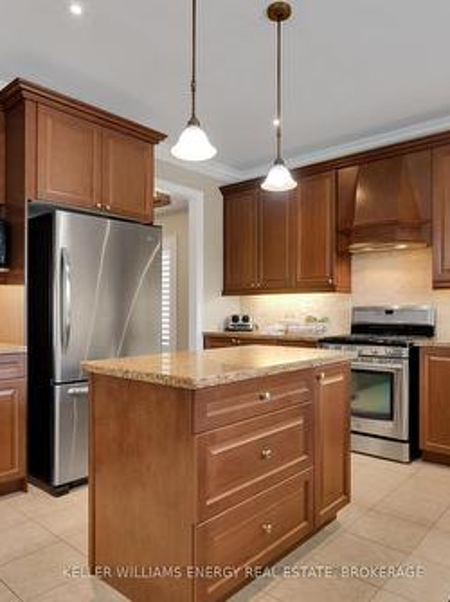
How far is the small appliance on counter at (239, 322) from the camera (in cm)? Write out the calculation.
Edges: (224, 325), (255, 325)
Real size ≈ 35.7 cm
Size in pixels = 255 - 224 = 31 px
Focal length ≈ 440 px
Distance from the camera = focal length · real size / size in pixels = 440 · 35.7 / 31 = 506.7 cm
